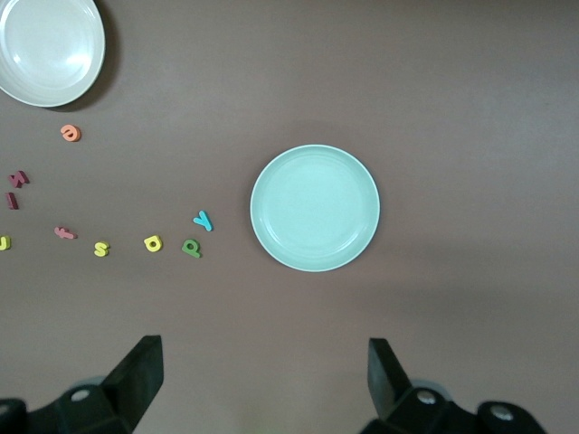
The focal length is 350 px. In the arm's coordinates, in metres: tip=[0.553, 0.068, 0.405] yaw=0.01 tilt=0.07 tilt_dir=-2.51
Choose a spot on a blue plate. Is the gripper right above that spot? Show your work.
Blue plate: pixel (314, 208)
Spot straight below the gripper: (297, 215)
Error right in the image ≈ 0.027 m
Error up in the image ≈ 0.013 m
Image right, in the arm's axes = (cos(yaw), sin(yaw)) = (cos(0.01), sin(0.01)) = (1.000, 0.010)
Image up, in the arm's axes = (-sin(yaw), cos(yaw)) = (-0.010, 1.000)
Move = error right · image right + error up · image up = 0.027 · (1.000, 0.010) + 0.013 · (-0.010, 1.000) = (0.027, 0.013) m
Target = tip + move = (0.553, 0.068) + (0.027, 0.013) = (0.580, 0.081) m
Distance to move = √(0.027² + 0.013²) = 0.030 m
Lined up (within 0.02 m)? 0.030 ≥ 0.02, so no
